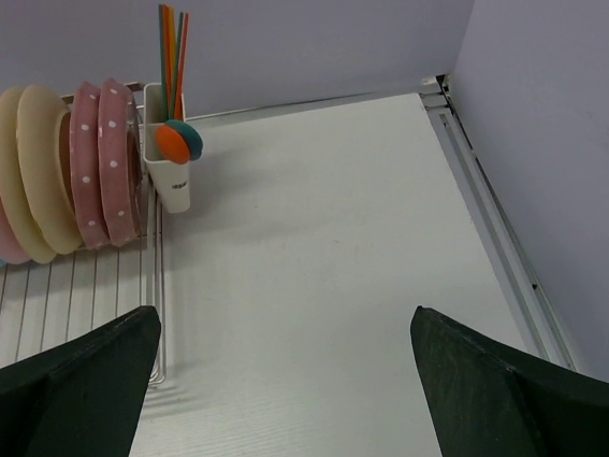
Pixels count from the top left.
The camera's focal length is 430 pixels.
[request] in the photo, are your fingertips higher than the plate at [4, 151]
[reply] no
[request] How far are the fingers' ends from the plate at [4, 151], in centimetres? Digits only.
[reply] 38.5
